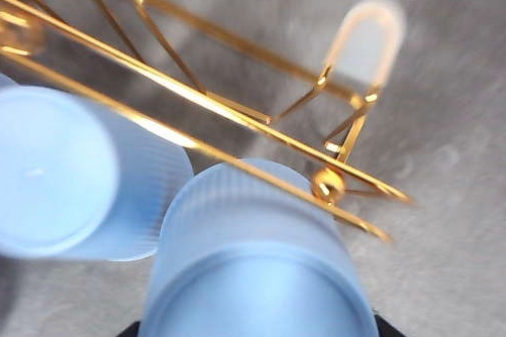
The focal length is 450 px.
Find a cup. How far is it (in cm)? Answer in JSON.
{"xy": [53, 176], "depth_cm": 14.9}
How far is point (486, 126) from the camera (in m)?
0.282
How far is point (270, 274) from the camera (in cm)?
10.6
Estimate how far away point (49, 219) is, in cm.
15.1
